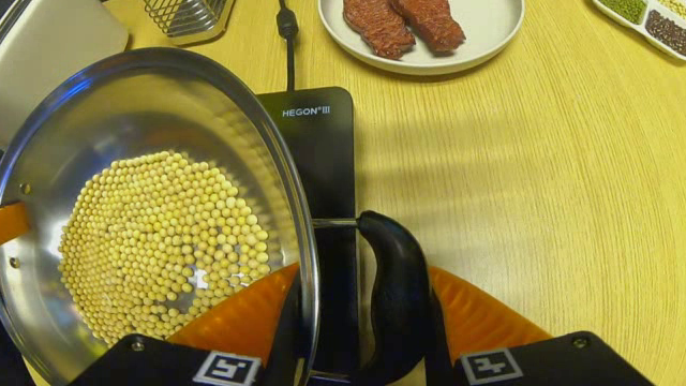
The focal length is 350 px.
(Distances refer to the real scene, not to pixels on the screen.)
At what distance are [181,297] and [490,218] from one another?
217 millimetres

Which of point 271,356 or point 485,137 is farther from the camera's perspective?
point 485,137

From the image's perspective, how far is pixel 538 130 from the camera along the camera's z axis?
251 mm

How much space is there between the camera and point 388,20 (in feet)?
0.926

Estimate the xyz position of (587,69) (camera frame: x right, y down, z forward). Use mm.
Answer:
(235, -120, 253)

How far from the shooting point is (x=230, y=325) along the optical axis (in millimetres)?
100

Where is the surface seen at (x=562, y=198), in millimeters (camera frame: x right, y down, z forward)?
(166, 13, 232)

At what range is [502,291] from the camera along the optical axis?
0.224 m

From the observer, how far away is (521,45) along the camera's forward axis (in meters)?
0.274

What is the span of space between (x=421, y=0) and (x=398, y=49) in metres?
0.072

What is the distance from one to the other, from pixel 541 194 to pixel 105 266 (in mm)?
324

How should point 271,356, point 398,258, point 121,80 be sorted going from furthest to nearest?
point 121,80 → point 398,258 → point 271,356

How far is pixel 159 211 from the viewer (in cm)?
21.0

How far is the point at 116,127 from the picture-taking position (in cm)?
20.0

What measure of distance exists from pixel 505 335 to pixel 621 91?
0.983 feet

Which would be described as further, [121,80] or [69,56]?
[69,56]

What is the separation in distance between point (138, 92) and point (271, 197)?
0.365 ft

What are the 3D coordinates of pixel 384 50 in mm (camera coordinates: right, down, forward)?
(35, -134, 271)

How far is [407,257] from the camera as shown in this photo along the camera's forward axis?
0.391 ft

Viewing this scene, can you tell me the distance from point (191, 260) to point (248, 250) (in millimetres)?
40

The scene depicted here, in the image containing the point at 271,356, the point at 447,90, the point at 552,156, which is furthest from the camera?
the point at 447,90

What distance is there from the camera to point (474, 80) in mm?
275

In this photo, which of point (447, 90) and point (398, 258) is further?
point (447, 90)
